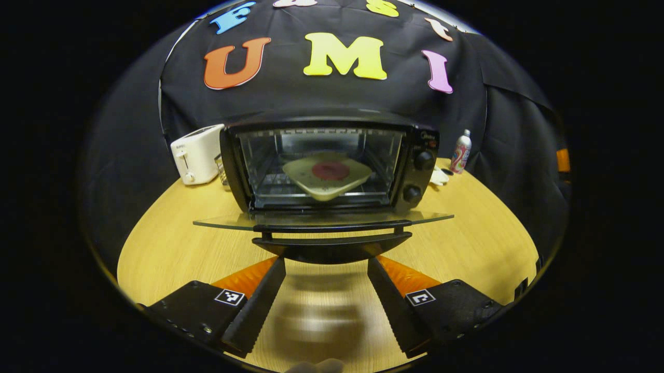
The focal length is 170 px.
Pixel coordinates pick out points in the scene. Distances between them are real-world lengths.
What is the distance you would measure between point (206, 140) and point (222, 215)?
0.830 ft

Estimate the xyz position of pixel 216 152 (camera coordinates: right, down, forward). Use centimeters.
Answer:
(-34.6, -13.3, 40.0)

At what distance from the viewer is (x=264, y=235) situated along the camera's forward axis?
119 mm

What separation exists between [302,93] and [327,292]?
0.645m

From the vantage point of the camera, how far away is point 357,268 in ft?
0.666

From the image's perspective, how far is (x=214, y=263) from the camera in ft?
0.612

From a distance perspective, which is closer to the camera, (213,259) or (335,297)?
(335,297)

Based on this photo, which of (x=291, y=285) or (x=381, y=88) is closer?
(x=291, y=285)

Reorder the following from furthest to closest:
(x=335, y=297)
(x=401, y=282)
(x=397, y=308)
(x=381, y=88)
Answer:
(x=381, y=88) > (x=335, y=297) > (x=401, y=282) > (x=397, y=308)

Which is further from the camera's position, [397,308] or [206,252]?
[206,252]

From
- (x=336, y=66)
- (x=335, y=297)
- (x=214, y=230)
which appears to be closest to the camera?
(x=335, y=297)

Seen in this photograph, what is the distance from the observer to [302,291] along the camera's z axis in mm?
171

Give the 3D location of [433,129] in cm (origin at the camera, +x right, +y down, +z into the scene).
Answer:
(14.8, -10.1, 19.1)

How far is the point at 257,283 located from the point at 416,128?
10.10 inches

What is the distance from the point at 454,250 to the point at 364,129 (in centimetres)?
27.0

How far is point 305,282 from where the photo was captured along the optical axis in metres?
0.184

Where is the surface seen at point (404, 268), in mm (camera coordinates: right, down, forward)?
(59, 71, 111)

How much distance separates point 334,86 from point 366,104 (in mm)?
146

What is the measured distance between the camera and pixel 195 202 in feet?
1.000

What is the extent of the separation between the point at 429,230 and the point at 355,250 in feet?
0.723

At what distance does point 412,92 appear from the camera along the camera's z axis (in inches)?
20.72

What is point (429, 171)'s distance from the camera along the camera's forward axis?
0.222 m

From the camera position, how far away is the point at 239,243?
229 millimetres
